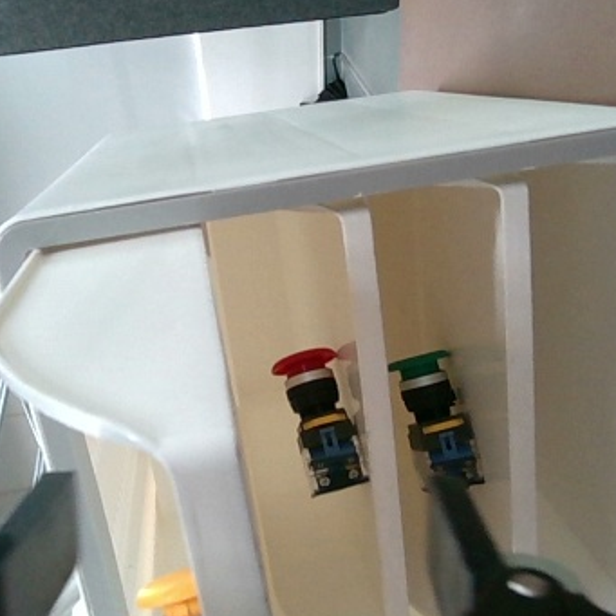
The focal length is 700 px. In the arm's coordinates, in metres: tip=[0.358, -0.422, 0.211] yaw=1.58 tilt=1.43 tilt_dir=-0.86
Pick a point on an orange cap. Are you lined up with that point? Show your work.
Orange cap: at (170, 597)
Spot straight below the gripper: right of the picture
Error right in the picture ≈ -0.013 m
Error up in the picture ≈ -0.069 m
Picture right, in the arm's axes = (cos(yaw), sin(yaw)) = (cos(1.58), sin(1.58)) = (-0.009, 1.000)
Picture up, in the arm's axes = (-sin(yaw), cos(yaw)) = (-1.000, -0.009)
Move = error right × picture right + error up × picture up = -0.013 × (-0.009, 1.000) + (-0.069) × (-1.000, -0.009) = (0.069, -0.012) m
New position = tip + move = (0.358, -0.422) + (0.069, -0.012) = (0.427, -0.434) m
Length of the move = √(0.069² + (-0.012)²) = 0.070 m
Lined up (within 0.02 m)? 0.070 ≥ 0.02, so no
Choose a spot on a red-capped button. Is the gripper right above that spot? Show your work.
Red-capped button: at (309, 362)
Spot straight below the gripper: right of the picture
Error right in the picture ≈ -0.159 m
Error up in the picture ≈ -0.162 m
Picture right, in the arm's axes = (cos(yaw), sin(yaw)) = (cos(1.58), sin(1.58)) = (-0.009, 1.000)
Picture up, in the arm's axes = (-sin(yaw), cos(yaw)) = (-1.000, -0.009)
Move = error right × picture right + error up × picture up = -0.159 × (-0.009, 1.000) + (-0.162) × (-1.000, -0.009) = (0.163, -0.158) m
New position = tip + move = (0.358, -0.422) + (0.163, -0.158) = (0.521, -0.580) m
Length of the move = √(0.163² + (-0.158)²) = 0.227 m
Lined up (within 0.02 m)? 0.227 ≥ 0.02, so no
